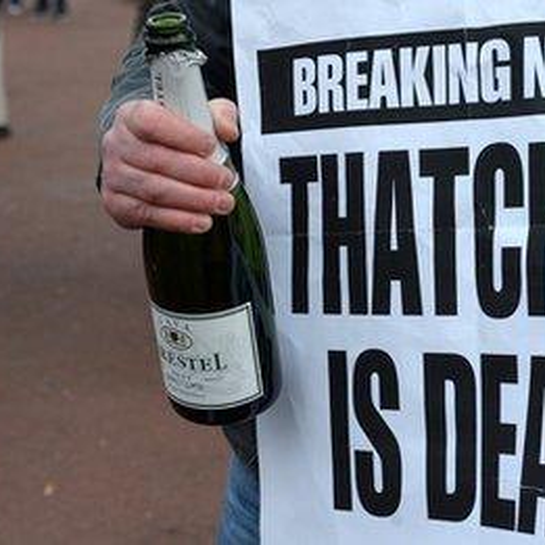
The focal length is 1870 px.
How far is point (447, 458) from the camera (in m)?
1.284
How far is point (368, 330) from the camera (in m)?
1.302
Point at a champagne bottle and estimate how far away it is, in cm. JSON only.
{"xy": [205, 268], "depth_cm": 137.0}
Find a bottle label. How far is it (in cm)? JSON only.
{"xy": [209, 358], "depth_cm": 128.7}
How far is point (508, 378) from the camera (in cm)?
125.7
